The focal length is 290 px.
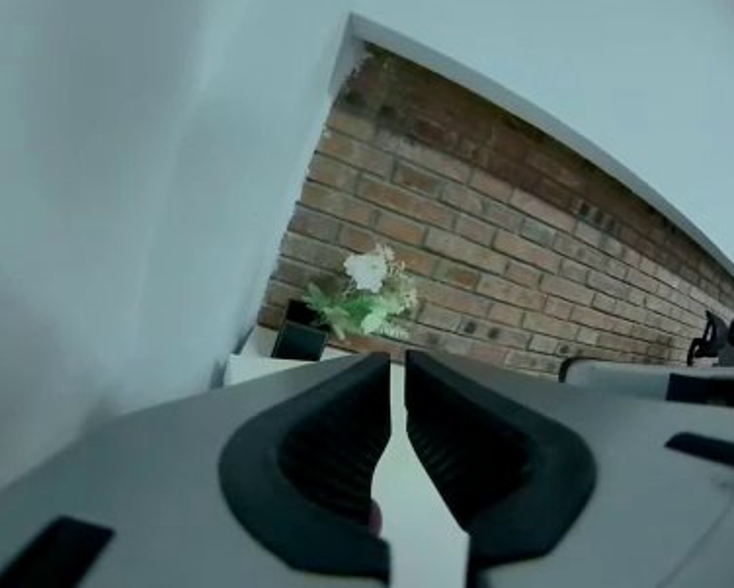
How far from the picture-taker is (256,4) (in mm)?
306

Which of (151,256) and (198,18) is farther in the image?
(151,256)

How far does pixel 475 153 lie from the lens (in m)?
0.627

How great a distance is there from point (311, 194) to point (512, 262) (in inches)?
21.74

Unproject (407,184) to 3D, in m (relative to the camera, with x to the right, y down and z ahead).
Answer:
(0.091, -0.249, 0.640)

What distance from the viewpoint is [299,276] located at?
0.693 metres

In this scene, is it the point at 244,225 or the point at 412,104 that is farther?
the point at 412,104

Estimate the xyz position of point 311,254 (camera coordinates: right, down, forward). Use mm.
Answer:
(-129, -87, 678)

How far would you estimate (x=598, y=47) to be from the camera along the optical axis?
364 millimetres

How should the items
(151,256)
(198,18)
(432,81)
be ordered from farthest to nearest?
(432,81) → (151,256) → (198,18)

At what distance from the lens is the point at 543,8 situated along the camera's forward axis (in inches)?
12.96

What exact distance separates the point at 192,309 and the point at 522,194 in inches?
30.95

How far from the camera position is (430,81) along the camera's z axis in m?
0.552

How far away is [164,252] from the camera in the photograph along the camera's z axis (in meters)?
0.441

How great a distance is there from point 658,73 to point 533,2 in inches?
16.20

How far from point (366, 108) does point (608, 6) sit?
0.614m

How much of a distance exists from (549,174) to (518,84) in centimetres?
33.7

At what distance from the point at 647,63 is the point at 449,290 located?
0.768 m

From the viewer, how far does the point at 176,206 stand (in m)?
0.414

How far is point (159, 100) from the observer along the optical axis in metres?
0.277

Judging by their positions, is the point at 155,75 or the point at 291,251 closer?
the point at 155,75

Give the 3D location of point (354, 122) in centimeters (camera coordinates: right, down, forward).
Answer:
(-3.5, -37.4, 57.7)

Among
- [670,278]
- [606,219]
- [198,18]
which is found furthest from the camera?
[670,278]
